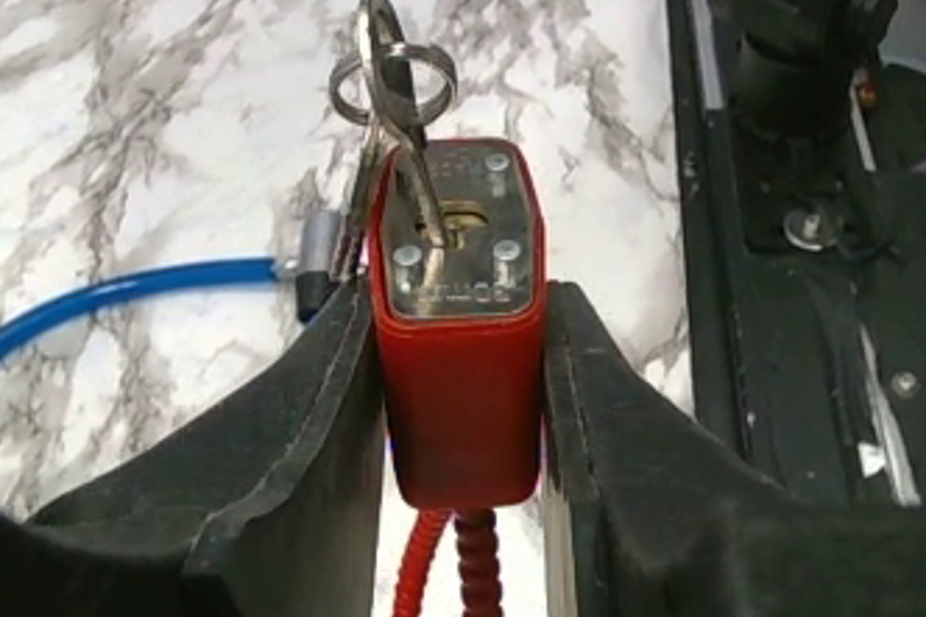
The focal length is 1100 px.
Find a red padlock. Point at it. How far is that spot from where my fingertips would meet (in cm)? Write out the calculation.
Where the fingertips would meet: pixel (468, 310), depth: about 14.9 cm
Red padlock: pixel (461, 305), depth: about 11.3 cm
Forward = object depth - fingertip depth = 11.3 - 14.9 = -3.6 cm
Right of the fingertips: about 0.1 cm
Down from the fingertips: about -0.5 cm
Straight-line distance = sqrt(forward^2 + right^2 + down^2) = sqrt((-3.6)^2 + 0.1^2 + (-0.5)^2) = 3.6 cm
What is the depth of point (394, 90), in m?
0.118
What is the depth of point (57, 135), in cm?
66.0
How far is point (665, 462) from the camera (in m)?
0.085
